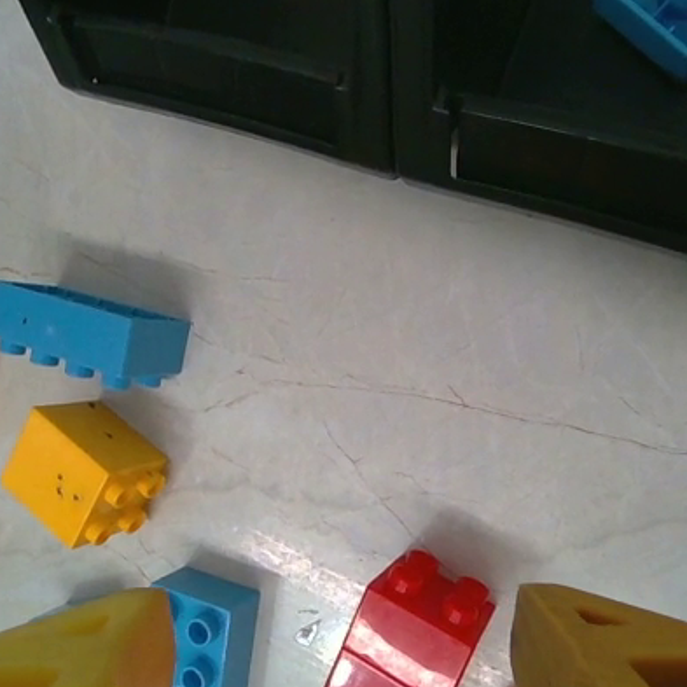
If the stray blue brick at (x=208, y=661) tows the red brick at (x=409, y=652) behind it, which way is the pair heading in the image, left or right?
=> left
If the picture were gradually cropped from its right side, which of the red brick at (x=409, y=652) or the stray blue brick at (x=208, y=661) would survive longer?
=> the stray blue brick
